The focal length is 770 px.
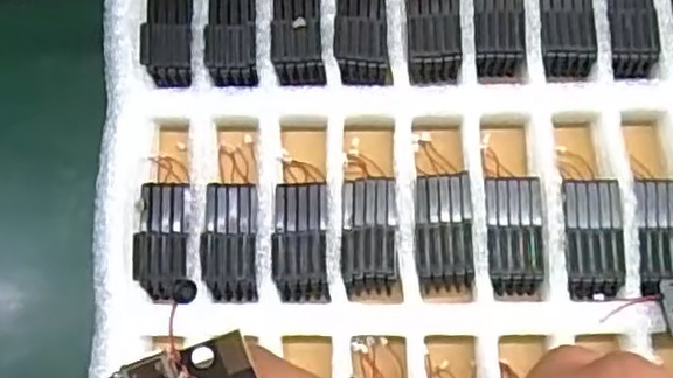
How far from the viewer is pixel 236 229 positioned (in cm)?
27.1

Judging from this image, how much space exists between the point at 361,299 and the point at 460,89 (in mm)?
85

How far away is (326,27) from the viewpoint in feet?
0.936

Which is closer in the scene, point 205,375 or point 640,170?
point 205,375

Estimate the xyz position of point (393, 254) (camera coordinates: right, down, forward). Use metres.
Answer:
(0.020, 0.023, 0.267)

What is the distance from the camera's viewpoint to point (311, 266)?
0.878ft

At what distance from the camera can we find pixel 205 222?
270 millimetres

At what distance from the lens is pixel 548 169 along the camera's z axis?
0.275 metres

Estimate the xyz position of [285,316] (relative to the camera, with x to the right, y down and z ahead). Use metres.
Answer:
(-0.017, 0.044, 0.264)

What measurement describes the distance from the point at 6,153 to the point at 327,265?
16.6 cm

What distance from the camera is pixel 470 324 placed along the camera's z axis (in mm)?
266

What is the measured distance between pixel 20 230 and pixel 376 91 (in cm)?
16.9

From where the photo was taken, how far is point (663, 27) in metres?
0.284

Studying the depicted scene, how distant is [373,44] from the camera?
0.284m

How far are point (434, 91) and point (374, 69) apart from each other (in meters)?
0.023

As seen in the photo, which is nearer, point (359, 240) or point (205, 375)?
point (205, 375)

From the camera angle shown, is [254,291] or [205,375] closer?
[205,375]

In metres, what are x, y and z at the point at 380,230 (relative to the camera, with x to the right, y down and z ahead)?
(0.015, 0.014, 0.269)

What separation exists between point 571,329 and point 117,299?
0.155 m

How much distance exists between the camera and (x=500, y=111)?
0.281 meters

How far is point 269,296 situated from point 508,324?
0.082m
